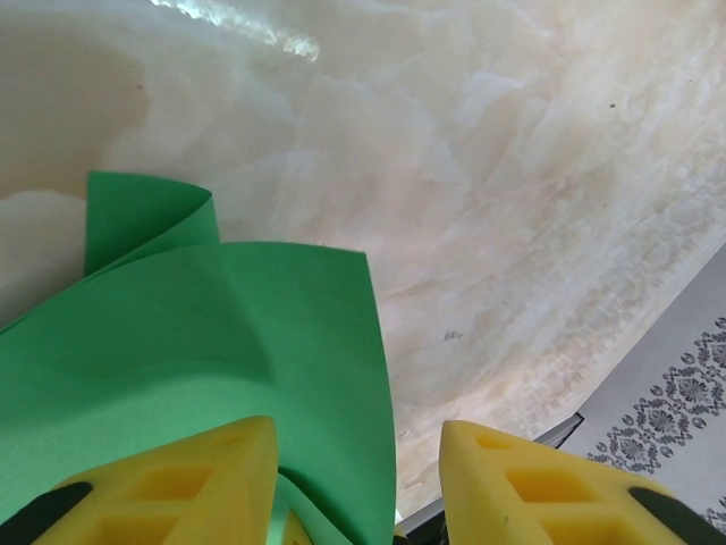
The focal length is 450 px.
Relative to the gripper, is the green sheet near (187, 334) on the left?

yes

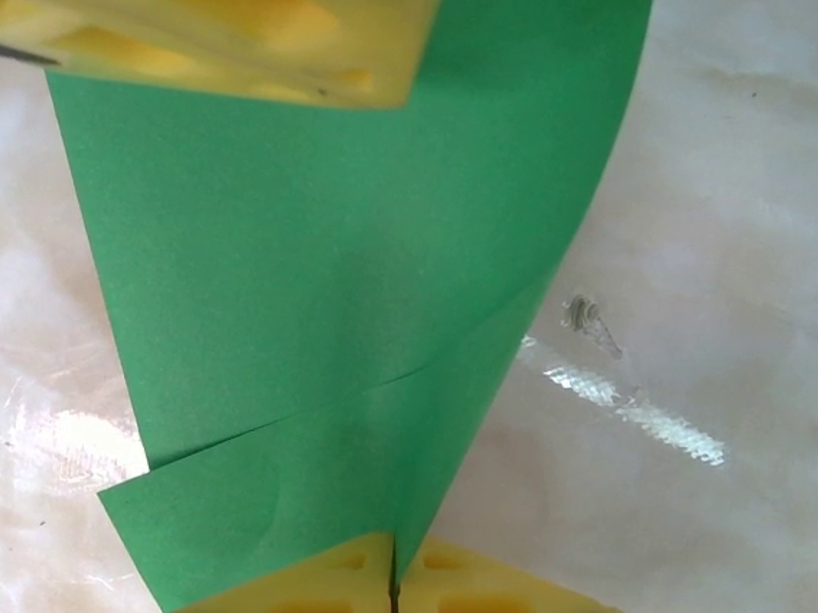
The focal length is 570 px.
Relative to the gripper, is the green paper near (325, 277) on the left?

yes

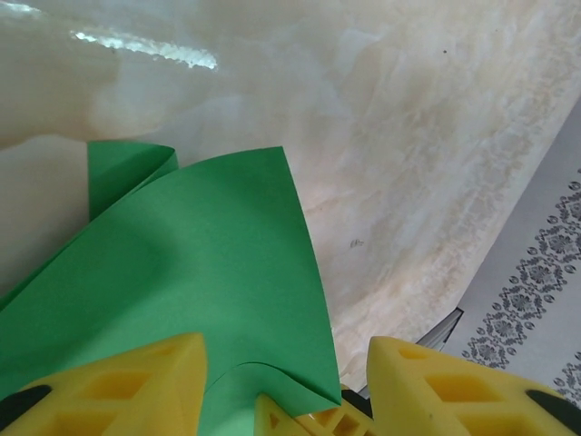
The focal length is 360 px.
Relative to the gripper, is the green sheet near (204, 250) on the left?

yes

